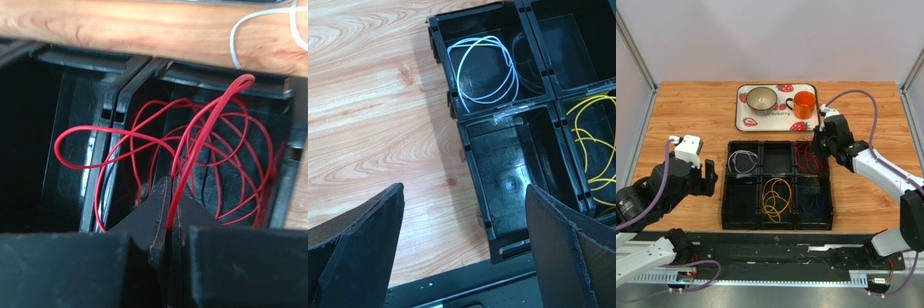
Question: I'd like the distance from the camera to the spot at (51, 112).
Options: 29.0cm | 9.8cm | 16.9cm
Answer: 29.0cm

Question: I'd like the distance from the camera to the spot at (249, 125).
Options: 23.0cm | 13.0cm | 40.7cm
Answer: 23.0cm

Question: I'd like the distance from the camera to the spot at (192, 81).
Options: 36.9cm | 20.3cm
Answer: 20.3cm

